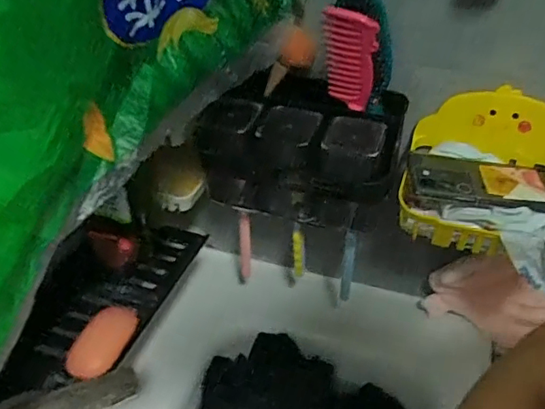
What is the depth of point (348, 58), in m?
0.525
